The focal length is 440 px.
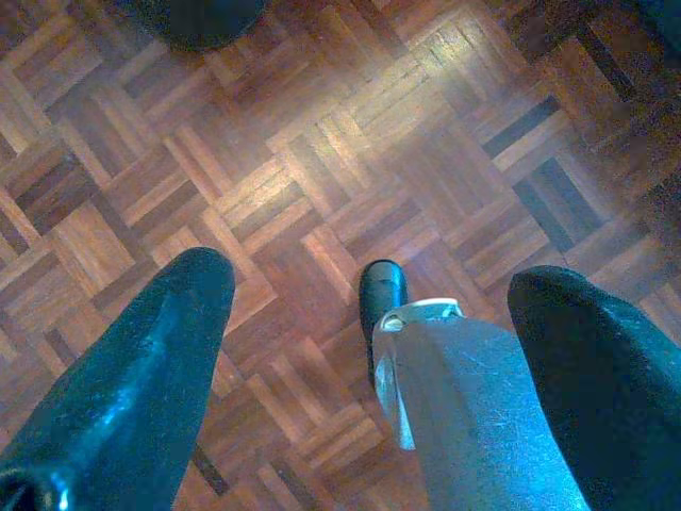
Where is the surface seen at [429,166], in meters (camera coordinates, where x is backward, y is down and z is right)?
(-0.628, -0.129, 0.132)

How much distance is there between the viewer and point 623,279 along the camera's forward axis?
0.624 metres

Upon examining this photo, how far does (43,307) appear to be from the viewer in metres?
0.669

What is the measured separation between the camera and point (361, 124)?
629 millimetres

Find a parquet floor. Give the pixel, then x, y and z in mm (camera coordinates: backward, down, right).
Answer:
[318, 160], at (-635, -140, -31)

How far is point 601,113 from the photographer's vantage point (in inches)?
24.18

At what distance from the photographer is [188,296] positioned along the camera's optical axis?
0.074 meters

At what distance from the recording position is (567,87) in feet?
2.016

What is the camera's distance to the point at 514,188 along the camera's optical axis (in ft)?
2.051

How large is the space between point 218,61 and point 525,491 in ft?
2.207

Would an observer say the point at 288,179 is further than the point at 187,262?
Yes

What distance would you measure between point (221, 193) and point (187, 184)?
54 millimetres

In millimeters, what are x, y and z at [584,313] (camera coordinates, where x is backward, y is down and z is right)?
(-74, 10, 43)

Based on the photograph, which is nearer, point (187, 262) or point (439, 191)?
point (187, 262)

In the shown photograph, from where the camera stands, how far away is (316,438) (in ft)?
2.124

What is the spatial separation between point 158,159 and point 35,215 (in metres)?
0.215

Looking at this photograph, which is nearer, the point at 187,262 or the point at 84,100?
the point at 187,262

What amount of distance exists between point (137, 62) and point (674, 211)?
0.826m
